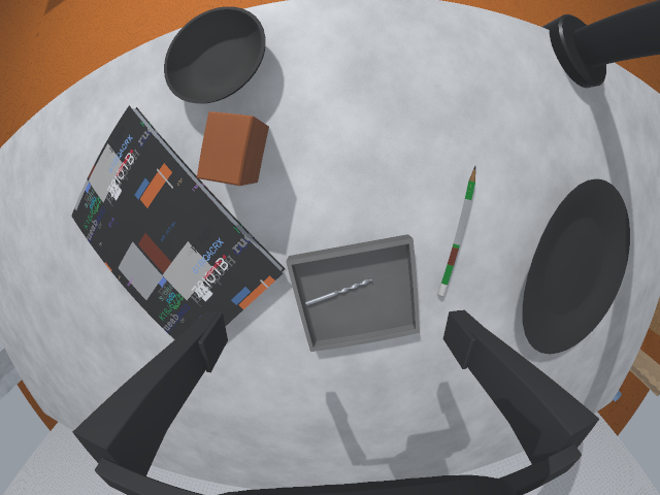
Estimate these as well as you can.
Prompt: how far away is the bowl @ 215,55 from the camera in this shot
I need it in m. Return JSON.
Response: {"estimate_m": 0.175}

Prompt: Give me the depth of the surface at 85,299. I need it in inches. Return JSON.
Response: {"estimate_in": 9.8}

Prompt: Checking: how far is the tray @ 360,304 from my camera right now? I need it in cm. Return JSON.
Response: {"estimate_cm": 23.8}

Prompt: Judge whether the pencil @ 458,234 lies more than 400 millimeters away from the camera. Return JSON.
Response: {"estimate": false}

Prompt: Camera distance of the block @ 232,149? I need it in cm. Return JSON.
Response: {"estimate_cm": 15.9}

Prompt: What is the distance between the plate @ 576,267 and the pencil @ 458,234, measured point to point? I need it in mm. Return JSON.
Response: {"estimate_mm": 188}

